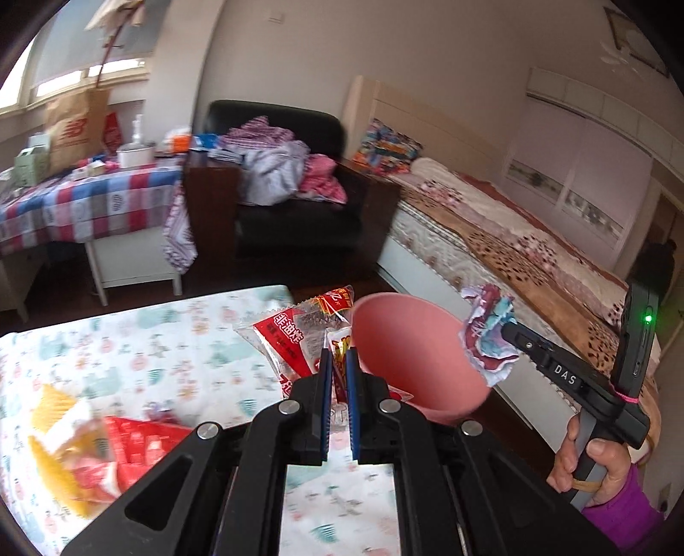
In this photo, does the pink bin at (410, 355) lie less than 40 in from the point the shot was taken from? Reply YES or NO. YES
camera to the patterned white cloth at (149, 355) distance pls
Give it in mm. About 253 mm
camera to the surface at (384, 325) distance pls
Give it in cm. About 42.8 cm
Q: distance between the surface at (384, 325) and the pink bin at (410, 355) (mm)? About 85 mm
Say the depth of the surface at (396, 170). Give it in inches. About 57.5 in
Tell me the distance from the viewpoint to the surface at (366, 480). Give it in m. About 0.208 m
